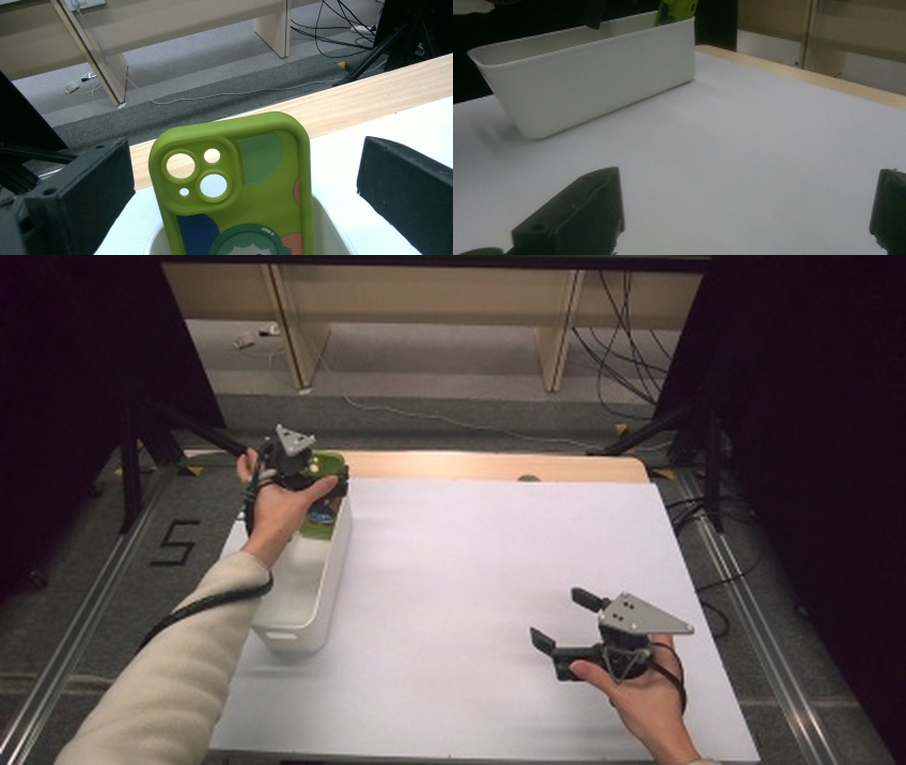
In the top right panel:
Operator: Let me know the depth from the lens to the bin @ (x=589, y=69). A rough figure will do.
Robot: Roughly 35cm.
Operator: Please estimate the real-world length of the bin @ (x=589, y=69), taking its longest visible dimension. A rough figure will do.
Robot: 26cm.
